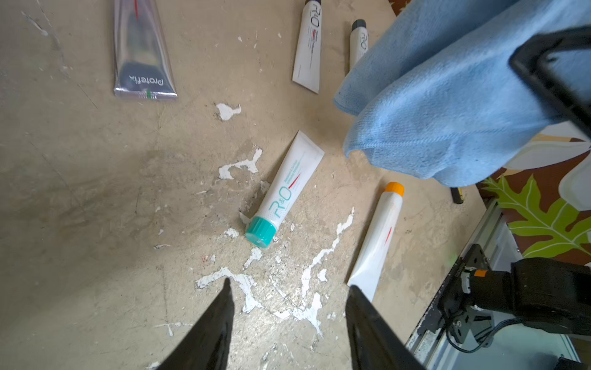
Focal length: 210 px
From the camera's view, to which side is the gripper displaced from the silver toothpaste tube located at <142, 66>, left or right?
(a) left
(b) right
(b)
If the silver toothpaste tube located at <142, 66> stays put and the white teal-capped plastic toothpaste tube located at <304, 154> is nudged sideways toward it, is the white teal-capped plastic toothpaste tube located at <304, 154> nudged left or right?
(a) left
(b) right
(a)
